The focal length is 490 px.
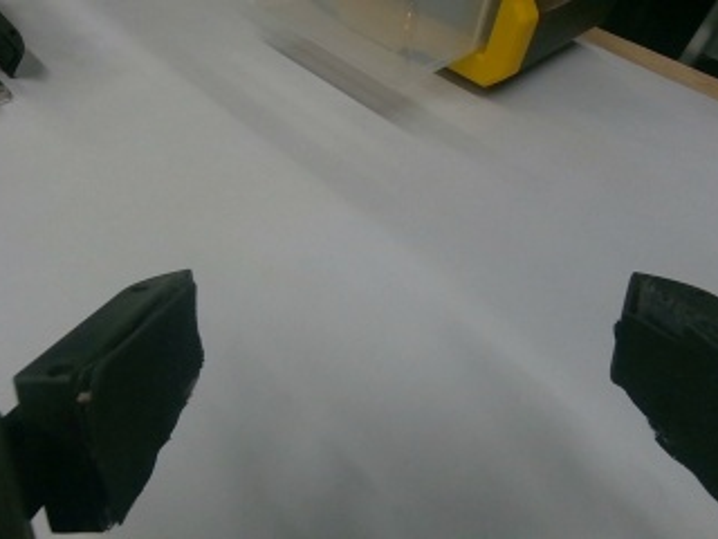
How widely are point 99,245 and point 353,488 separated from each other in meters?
0.130

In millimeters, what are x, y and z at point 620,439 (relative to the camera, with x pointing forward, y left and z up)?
(161, -86, -56)

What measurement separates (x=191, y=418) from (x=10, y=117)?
18.5 centimetres

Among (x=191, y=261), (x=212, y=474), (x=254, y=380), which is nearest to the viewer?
(x=212, y=474)

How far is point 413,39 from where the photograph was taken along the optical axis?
9.12 inches

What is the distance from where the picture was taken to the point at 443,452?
151 mm

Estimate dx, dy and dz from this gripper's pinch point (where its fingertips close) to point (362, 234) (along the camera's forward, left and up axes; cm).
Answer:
(9.6, 0.7, 2.1)

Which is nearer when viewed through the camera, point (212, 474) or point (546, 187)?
point (212, 474)

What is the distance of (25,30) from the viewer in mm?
284

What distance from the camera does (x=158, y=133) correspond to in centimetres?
23.6

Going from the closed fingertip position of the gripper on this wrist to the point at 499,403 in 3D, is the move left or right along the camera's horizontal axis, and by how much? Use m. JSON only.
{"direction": "right", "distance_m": 0.039}

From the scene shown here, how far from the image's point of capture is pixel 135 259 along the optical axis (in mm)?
185

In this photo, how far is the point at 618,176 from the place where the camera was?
262 mm

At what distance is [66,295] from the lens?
17.0 centimetres

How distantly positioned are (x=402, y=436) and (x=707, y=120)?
0.308 m

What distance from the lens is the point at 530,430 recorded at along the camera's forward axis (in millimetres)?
159

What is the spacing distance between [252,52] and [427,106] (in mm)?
114

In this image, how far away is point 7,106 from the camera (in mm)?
235

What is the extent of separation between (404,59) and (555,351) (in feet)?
0.498

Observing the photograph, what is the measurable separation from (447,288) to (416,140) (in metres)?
0.101

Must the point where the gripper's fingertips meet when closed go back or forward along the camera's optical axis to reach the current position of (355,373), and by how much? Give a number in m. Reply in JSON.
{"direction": "forward", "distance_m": 0.052}

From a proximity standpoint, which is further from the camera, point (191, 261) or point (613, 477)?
point (191, 261)

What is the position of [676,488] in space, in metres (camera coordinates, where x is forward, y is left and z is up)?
(0.152, -0.099, -0.068)

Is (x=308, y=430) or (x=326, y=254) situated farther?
(x=326, y=254)

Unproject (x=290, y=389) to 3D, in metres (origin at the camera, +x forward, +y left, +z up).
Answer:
(0.158, 0.022, -0.039)

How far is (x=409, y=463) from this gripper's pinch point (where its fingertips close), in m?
0.063

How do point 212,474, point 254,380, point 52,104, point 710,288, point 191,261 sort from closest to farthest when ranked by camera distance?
1. point 212,474
2. point 254,380
3. point 191,261
4. point 710,288
5. point 52,104
